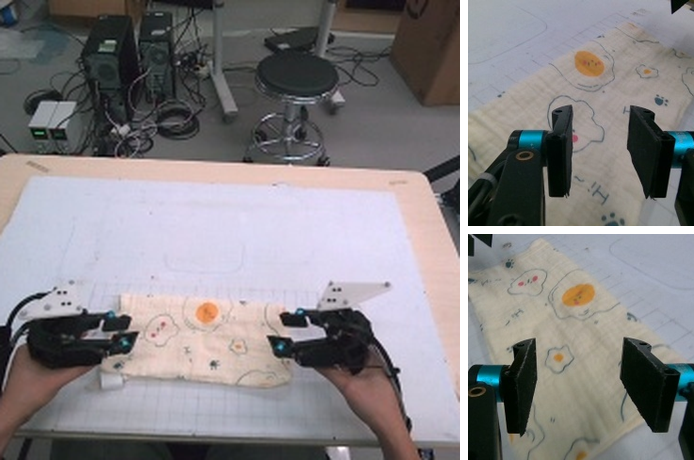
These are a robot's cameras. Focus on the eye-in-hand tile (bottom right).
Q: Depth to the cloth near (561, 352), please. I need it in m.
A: 0.197
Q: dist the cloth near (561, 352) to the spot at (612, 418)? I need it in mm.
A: 76
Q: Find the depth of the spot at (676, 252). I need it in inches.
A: 10.6
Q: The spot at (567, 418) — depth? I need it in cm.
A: 15.8
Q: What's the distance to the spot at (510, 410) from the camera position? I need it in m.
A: 0.073
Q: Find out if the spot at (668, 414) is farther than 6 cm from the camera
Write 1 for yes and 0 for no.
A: 1
